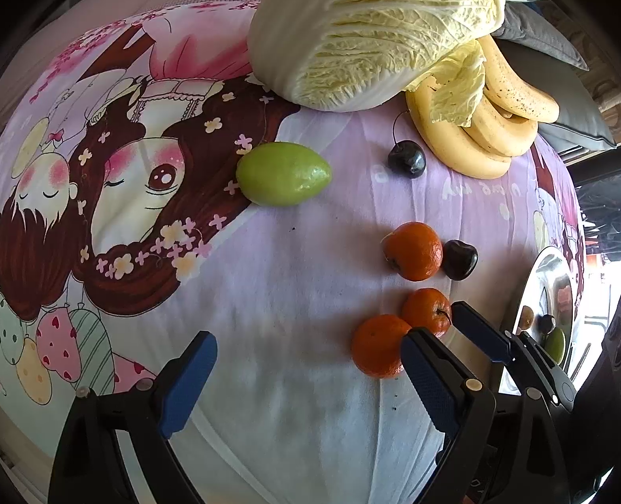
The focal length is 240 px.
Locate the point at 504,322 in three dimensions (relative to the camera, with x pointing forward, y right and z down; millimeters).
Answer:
(143, 155, 53)

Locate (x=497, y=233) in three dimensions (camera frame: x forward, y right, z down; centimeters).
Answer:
(15.5, 15.1, -1.8)

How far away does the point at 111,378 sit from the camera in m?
0.088

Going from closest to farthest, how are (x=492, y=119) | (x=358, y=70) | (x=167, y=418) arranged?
(x=167, y=418)
(x=358, y=70)
(x=492, y=119)

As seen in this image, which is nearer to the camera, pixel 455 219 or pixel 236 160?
pixel 236 160

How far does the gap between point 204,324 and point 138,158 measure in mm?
103

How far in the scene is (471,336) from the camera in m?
0.114

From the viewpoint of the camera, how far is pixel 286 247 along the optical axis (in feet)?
0.396

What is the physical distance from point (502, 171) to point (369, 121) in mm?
132

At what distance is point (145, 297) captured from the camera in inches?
4.01

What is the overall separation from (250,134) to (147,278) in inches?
3.74

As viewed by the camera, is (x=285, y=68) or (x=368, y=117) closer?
(x=285, y=68)

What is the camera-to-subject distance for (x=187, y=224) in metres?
0.111

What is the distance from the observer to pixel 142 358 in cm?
9.6

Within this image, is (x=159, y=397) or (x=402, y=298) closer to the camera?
(x=159, y=397)

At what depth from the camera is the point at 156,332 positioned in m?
0.101

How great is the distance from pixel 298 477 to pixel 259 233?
150mm

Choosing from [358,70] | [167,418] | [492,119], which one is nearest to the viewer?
[167,418]

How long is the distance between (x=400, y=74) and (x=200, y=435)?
20.6cm

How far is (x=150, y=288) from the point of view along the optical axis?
10.3 centimetres

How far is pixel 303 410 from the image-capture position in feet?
0.362

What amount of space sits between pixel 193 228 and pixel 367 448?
16.5 centimetres

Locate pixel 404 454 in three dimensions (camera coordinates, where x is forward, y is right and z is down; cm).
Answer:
(11.6, 6.7, 13.9)
